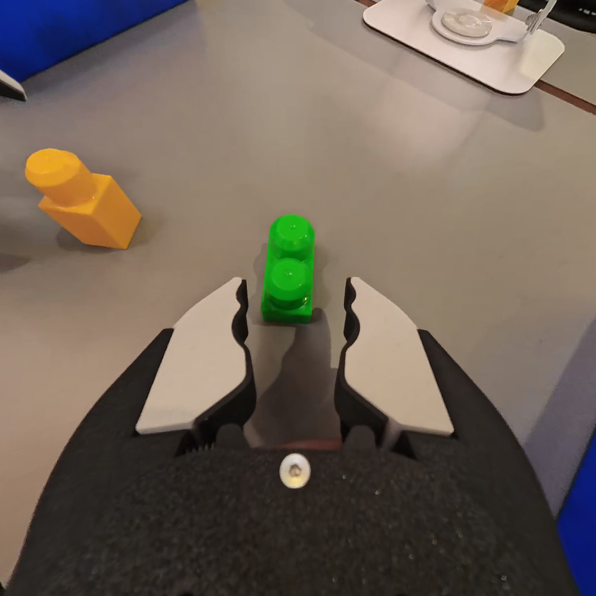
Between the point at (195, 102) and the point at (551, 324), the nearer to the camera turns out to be the point at (551, 324).
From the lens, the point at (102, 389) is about 5.8 inches away.
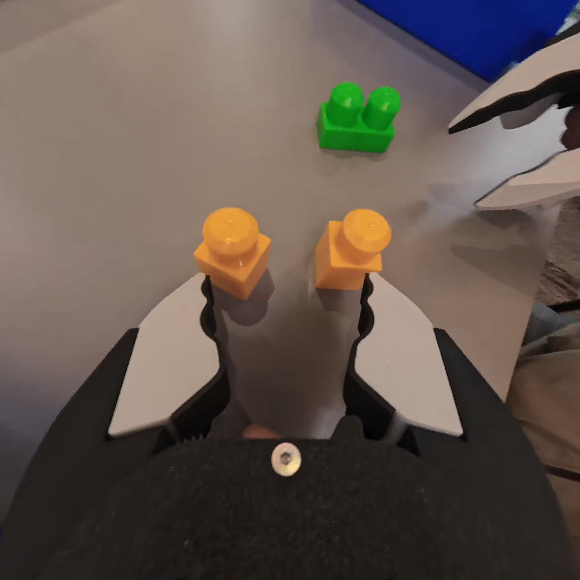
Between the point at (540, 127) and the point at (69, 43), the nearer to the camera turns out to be the point at (69, 43).
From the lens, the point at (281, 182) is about 7.9 inches away.
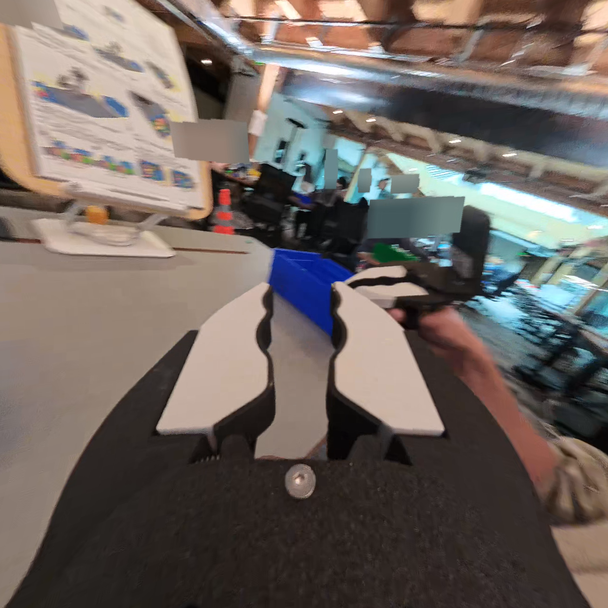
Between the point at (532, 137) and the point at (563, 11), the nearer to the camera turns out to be the point at (563, 11).
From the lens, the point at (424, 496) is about 1.8 inches away.
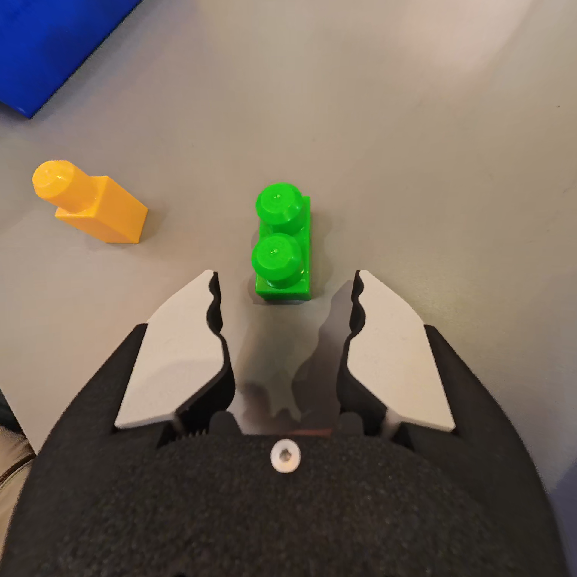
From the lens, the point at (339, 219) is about 6.5 inches away.
